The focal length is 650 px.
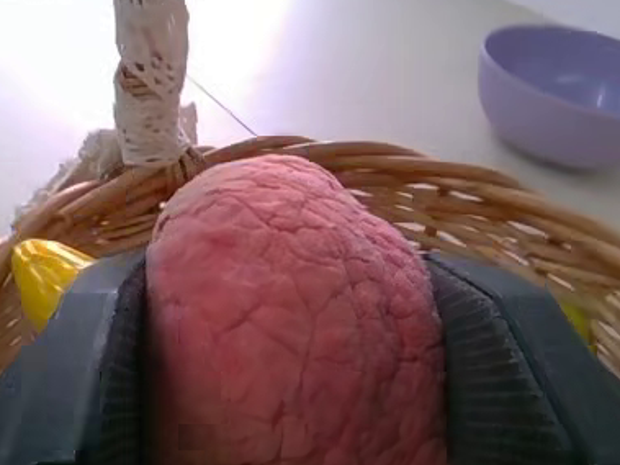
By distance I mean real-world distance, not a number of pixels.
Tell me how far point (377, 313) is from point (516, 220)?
5.56 inches

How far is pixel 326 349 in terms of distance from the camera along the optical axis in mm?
77

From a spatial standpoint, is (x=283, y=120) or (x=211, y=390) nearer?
(x=211, y=390)

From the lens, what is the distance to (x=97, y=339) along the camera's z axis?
6.8cm

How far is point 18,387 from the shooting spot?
2.41 inches

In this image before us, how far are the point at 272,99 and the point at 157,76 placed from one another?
11.82 inches

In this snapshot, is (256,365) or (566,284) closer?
(256,365)

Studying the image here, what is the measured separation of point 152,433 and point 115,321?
1.7 cm

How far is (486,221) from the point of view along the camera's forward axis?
0.705 ft

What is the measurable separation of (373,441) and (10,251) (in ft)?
0.35

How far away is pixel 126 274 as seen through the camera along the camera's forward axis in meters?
0.08

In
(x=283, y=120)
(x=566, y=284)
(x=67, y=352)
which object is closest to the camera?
(x=67, y=352)

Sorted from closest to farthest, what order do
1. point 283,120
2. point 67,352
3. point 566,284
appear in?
point 67,352
point 566,284
point 283,120

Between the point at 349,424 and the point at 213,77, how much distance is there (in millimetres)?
425

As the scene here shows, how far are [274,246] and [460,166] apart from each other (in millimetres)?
141

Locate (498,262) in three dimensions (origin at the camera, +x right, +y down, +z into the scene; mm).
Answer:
(60, 10, 219)

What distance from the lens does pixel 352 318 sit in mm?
79

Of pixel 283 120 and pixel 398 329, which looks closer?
pixel 398 329

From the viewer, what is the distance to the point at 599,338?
0.667 ft

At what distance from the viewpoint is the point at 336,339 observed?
0.08 metres

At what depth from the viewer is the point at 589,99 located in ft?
1.64

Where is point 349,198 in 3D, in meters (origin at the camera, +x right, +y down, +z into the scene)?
(0.005, -0.005, 0.096)

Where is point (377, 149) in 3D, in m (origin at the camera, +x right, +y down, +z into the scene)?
(0.021, -0.026, 0.209)
